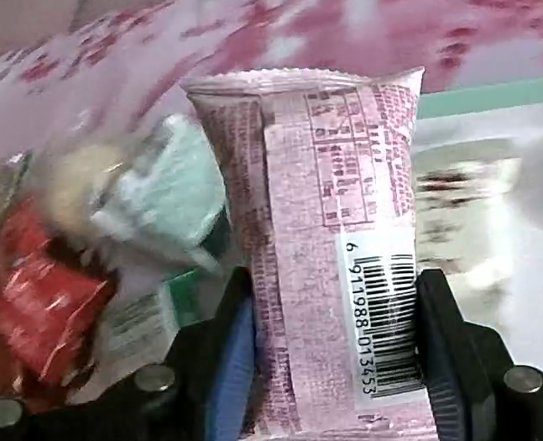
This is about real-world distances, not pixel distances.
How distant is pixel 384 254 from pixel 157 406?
0.056m

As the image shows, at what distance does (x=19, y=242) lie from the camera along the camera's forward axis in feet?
0.803

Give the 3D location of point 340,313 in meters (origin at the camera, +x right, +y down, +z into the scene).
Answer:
(0.014, 0.020, 0.106)

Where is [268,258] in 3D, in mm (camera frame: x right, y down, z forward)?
(-1, 8, 109)

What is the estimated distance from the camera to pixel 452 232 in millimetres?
187

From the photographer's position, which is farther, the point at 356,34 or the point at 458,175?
the point at 356,34

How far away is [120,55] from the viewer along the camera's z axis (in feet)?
1.169

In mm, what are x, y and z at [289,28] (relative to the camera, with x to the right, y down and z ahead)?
(9, -117, 301)

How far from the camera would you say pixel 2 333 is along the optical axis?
0.775ft

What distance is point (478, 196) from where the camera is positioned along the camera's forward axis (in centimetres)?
19.0

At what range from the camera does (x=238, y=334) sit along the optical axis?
101 millimetres

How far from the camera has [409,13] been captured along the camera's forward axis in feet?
0.886

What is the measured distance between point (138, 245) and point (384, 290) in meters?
0.179

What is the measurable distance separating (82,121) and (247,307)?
273 mm

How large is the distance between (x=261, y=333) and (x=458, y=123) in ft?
0.490

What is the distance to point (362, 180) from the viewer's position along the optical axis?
0.367 feet

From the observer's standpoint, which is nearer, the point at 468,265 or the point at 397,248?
the point at 397,248

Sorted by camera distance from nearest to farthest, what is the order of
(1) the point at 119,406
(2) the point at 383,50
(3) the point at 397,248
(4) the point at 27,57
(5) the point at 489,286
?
1. (1) the point at 119,406
2. (3) the point at 397,248
3. (5) the point at 489,286
4. (2) the point at 383,50
5. (4) the point at 27,57

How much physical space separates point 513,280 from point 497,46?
12.7cm

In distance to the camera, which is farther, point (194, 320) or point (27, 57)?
point (27, 57)

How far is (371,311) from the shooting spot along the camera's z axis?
106 millimetres

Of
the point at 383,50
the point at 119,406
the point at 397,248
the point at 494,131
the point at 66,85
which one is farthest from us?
the point at 66,85
